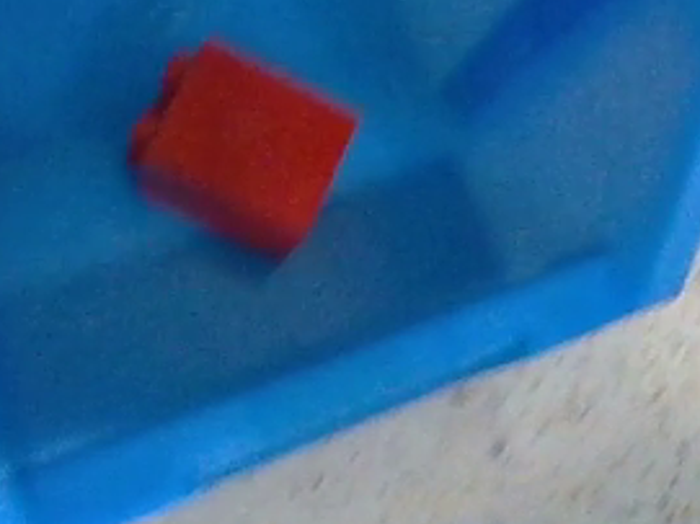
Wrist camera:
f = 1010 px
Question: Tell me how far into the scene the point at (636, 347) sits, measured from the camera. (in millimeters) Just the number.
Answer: 275

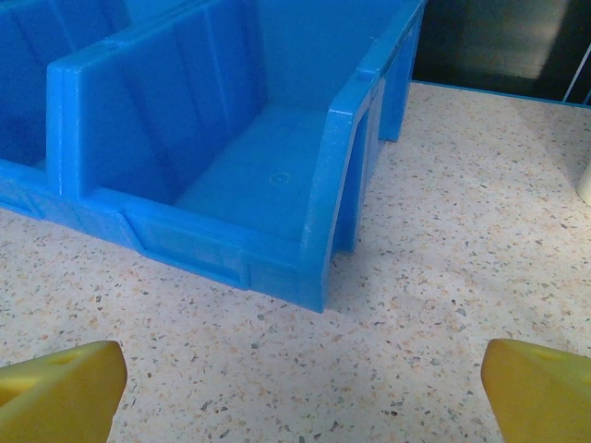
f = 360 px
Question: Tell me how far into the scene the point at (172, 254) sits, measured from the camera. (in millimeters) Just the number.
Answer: 201

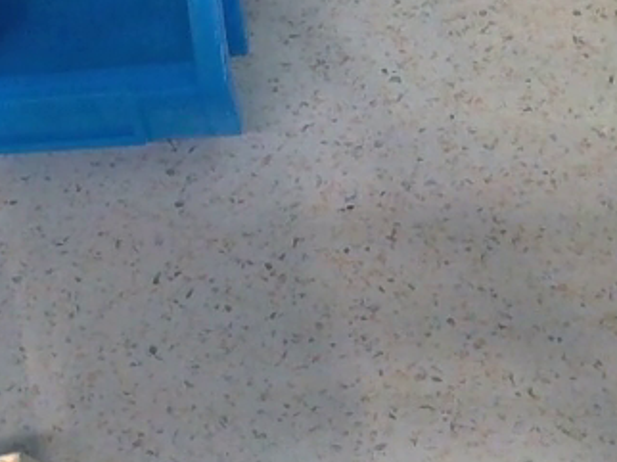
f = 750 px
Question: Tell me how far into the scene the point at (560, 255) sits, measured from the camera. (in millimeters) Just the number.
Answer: 308

